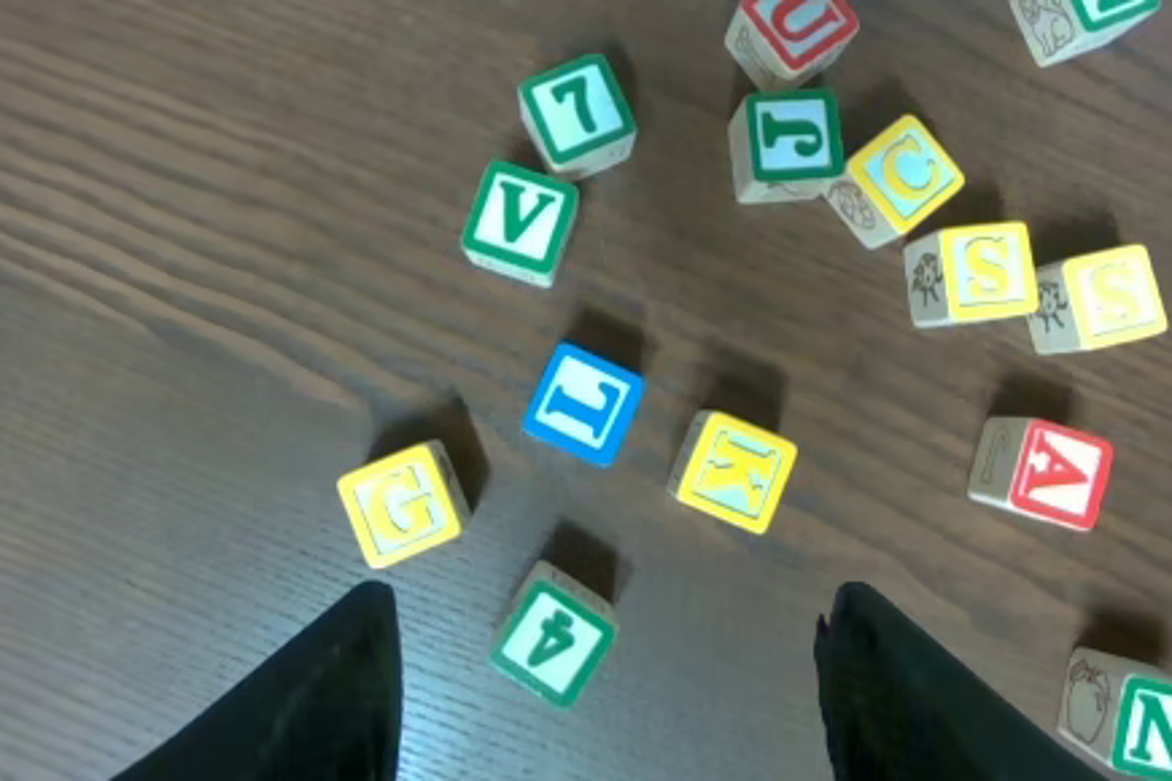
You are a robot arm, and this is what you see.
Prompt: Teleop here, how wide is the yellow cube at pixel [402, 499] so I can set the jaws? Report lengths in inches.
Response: 1.3

